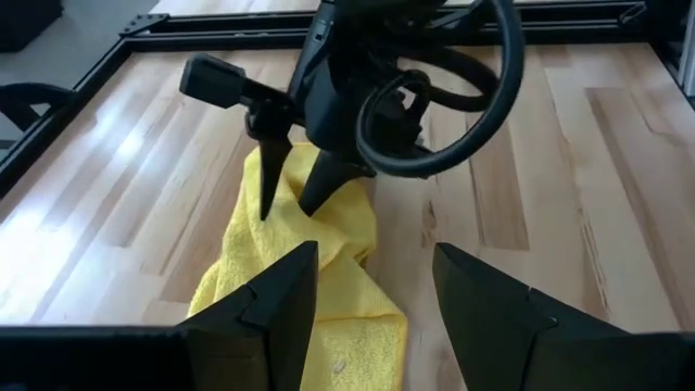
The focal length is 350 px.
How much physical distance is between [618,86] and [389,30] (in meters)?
0.319

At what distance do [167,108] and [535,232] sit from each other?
0.442m

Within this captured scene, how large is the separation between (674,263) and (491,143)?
0.172 metres

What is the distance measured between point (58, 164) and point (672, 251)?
608 millimetres

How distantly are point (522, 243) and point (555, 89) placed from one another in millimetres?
212

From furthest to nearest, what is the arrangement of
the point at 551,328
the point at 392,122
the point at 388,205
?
the point at 388,205, the point at 392,122, the point at 551,328

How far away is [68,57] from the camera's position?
228.2 cm

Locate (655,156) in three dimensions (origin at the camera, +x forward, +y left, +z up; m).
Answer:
(0.321, -0.282, 0.039)

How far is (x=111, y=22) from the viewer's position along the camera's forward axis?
99.20 inches

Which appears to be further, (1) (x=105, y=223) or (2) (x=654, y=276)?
(1) (x=105, y=223)

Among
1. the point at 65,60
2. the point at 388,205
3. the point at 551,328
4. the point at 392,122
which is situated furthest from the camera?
the point at 65,60

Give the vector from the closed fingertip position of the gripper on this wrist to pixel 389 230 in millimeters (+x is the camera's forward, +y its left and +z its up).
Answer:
(196, -24, -9)

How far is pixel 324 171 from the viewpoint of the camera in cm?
26.1

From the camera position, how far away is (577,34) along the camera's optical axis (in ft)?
1.411

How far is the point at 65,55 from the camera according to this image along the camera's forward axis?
7.531 ft

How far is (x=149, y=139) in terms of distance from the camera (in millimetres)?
413

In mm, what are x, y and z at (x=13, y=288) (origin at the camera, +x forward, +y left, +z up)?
(310, 300, -80)

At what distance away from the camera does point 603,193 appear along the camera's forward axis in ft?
0.996

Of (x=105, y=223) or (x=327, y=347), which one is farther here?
(x=105, y=223)

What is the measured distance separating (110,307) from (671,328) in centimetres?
42.1

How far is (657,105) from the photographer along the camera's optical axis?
0.359m

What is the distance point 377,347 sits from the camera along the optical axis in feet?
0.819

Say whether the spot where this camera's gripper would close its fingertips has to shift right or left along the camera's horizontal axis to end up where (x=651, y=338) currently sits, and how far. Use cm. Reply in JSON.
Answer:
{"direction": "right", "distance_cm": 2.4}

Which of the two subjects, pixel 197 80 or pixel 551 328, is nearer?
pixel 551 328

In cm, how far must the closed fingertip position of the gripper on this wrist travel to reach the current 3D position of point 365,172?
15.1

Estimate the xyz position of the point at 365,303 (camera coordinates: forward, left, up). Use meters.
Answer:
(0.267, -0.011, -0.080)

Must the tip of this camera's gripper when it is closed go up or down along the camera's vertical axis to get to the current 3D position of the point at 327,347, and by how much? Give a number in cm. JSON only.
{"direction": "down", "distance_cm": 8.8}
